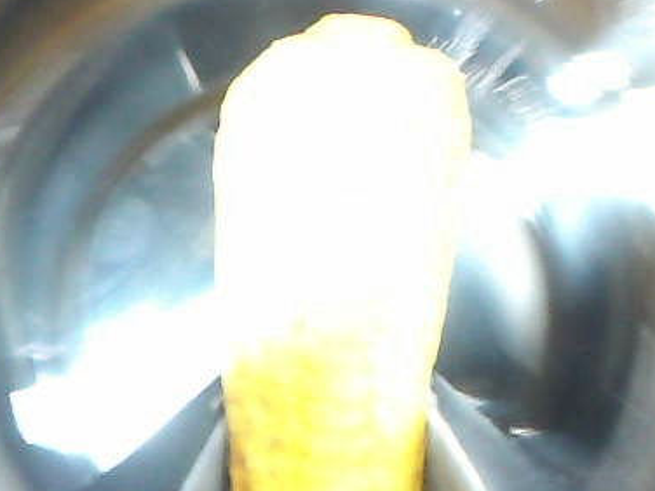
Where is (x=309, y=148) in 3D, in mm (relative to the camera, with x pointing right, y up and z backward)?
(-3, 13, -108)

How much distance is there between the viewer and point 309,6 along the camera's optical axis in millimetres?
200

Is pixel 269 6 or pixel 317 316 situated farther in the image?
pixel 269 6

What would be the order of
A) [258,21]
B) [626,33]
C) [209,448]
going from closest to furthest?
[209,448] < [626,33] < [258,21]

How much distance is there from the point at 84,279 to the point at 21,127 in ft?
0.143

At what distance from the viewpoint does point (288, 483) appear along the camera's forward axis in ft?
0.353

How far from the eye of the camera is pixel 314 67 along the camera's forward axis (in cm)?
11.0

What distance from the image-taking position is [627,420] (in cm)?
20.7

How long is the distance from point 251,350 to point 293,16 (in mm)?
118

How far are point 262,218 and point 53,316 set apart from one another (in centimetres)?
12.4

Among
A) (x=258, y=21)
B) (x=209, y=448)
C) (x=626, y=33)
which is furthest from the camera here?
(x=258, y=21)

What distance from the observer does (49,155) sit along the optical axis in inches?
8.08

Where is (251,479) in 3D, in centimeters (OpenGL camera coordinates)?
(-1.1, -3.3, -11.0)

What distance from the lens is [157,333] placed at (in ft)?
0.704

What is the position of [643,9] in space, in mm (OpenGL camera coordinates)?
(71, 53, -176)

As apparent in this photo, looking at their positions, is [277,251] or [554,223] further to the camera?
[554,223]

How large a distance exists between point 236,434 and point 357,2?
126mm

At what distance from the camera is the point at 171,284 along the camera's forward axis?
21.5cm

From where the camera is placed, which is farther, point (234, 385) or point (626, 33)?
point (626, 33)

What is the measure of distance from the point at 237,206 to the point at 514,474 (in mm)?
51

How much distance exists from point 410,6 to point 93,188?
0.318ft

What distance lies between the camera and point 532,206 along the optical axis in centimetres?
21.8

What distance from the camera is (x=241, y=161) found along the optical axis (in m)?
0.111
